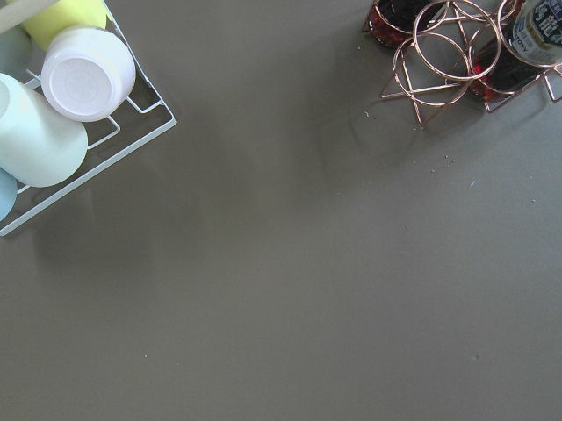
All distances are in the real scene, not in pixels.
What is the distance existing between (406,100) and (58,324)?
1.529 feet

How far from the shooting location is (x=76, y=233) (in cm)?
44.3

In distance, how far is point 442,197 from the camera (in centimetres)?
47.8

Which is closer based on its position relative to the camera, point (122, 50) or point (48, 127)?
point (48, 127)

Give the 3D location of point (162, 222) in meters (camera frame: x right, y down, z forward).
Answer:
(-0.132, 0.010, 0.451)

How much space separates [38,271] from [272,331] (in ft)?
0.84

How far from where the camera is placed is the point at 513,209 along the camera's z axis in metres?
0.48

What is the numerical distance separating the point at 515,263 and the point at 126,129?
0.47 m

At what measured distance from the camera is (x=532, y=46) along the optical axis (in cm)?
38.3

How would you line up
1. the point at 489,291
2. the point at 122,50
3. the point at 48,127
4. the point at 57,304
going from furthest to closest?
the point at 489,291, the point at 57,304, the point at 122,50, the point at 48,127

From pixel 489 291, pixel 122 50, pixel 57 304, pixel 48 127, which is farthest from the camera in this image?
pixel 489 291

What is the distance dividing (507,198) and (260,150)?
0.30 m

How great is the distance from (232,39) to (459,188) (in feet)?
1.07

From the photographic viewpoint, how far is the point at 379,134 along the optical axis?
48.7 cm

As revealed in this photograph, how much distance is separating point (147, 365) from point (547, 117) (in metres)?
0.55

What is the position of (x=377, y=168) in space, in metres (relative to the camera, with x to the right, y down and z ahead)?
(0.112, -0.052, 0.479)

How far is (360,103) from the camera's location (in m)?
0.49

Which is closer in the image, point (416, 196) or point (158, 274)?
point (158, 274)

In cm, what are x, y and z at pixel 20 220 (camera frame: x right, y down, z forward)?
(-28.0, 0.8, 43.8)

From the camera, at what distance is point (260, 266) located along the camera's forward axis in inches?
17.74

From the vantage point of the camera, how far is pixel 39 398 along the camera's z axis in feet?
1.35

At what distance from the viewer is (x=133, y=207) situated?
45.2 cm

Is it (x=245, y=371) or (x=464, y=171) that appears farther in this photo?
(x=464, y=171)
